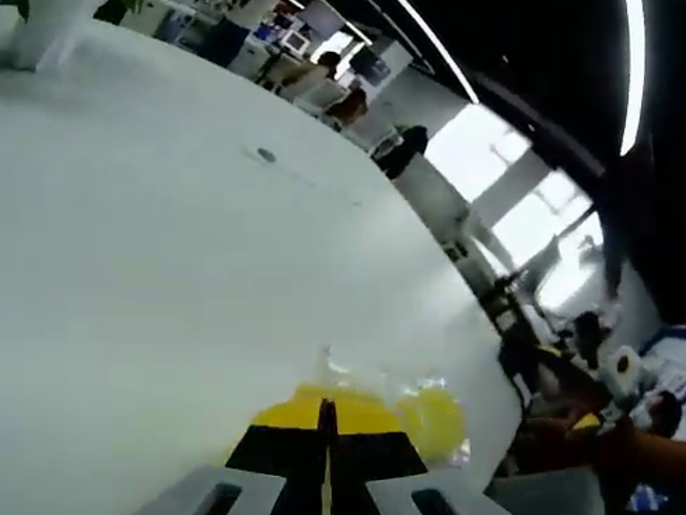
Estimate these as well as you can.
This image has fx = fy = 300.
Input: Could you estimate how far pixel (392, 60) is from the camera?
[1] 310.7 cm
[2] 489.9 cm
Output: 2
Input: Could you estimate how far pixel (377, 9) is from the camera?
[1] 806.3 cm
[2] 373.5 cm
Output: 2
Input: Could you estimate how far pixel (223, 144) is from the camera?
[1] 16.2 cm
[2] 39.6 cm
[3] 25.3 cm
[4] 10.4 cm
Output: 2
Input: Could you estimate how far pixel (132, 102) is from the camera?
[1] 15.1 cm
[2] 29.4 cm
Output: 2
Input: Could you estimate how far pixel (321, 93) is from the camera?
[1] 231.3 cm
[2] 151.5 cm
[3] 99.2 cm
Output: 1
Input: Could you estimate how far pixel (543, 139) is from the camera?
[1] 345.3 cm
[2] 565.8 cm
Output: 1
